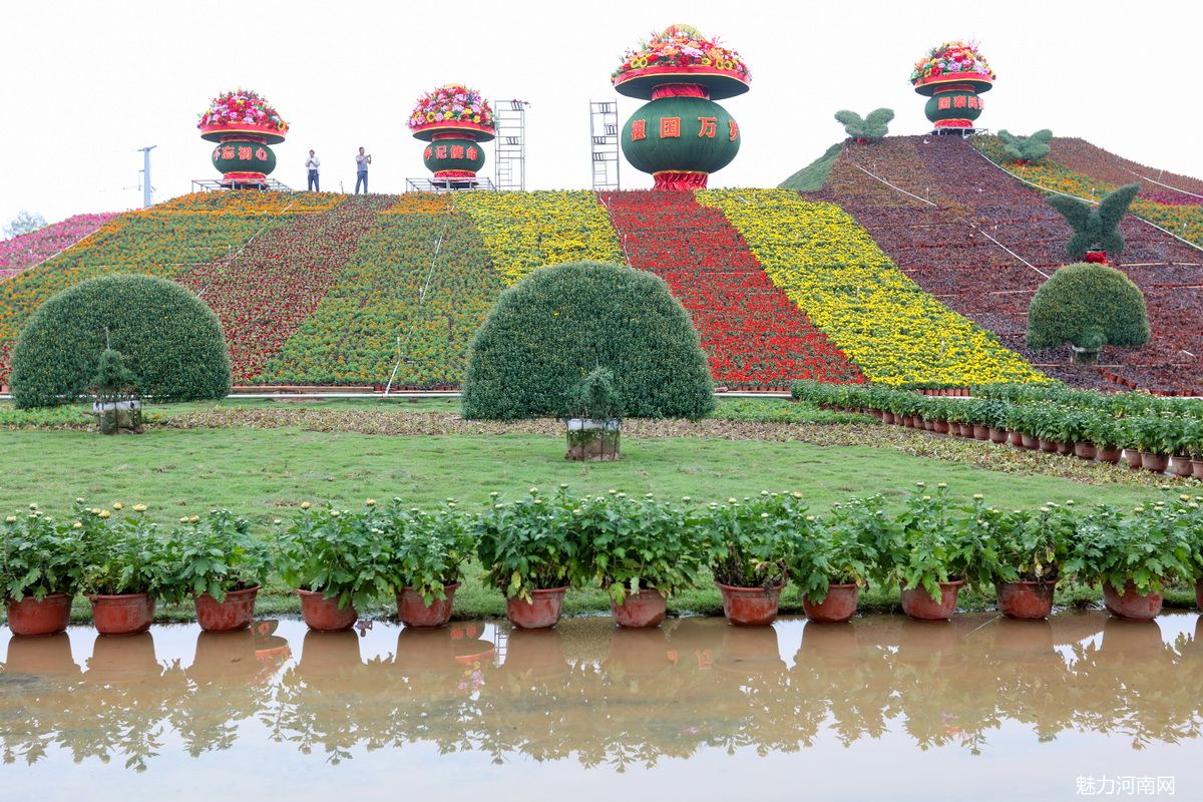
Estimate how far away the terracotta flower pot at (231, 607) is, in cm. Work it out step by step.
Endpoints: (196, 614), (254, 606)
Real size: about 32.2 cm
Size in the image = sqrt((254 - 196)^2 + (614 - 606)^2) = 59 px
Focal length: about 1020 px
Distance = focal length * real size / size in the image = 1020 * 32.2 / 59 = 556.7 cm
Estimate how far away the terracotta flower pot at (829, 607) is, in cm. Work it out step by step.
Endpoints: (803, 602), (857, 602)
Real size: about 30.8 cm
Size in the image = 857 - 803 = 54 px
Distance = focal length * real size / size in the image = 1020 * 30.8 / 54 = 581.8 cm
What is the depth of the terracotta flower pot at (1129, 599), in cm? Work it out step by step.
Endpoints: (1103, 598), (1162, 605)
Real size: about 33.8 cm
Size in the image = sqrt((1162 - 1103)^2 + (605 - 598)^2) = 59 px
Distance = focal length * real size / size in the image = 1020 * 33.8 / 59 = 584.3 cm
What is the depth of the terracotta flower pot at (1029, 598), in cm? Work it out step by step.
Endpoints: (996, 599), (1053, 599)
Real size: about 32.1 cm
Size in the image = 1053 - 996 = 57 px
Distance = focal length * real size / size in the image = 1020 * 32.1 / 57 = 574.4 cm
